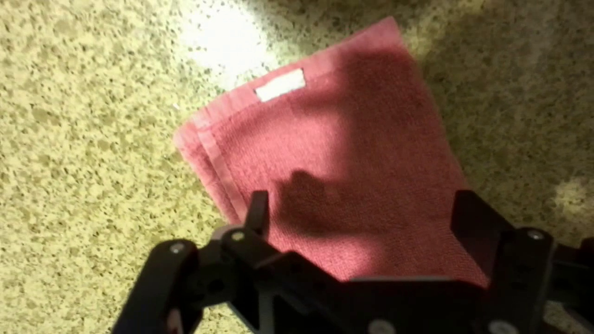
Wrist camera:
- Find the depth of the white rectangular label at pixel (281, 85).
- 0.202 metres
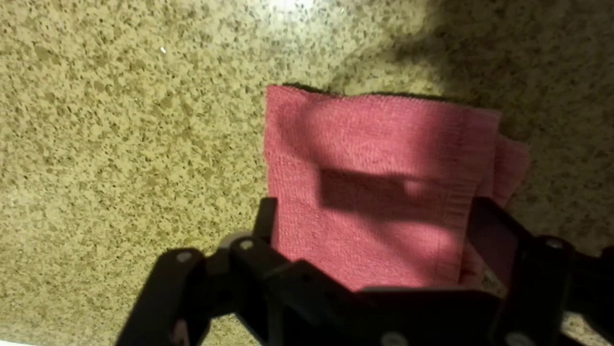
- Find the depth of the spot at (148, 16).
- 0.210 metres
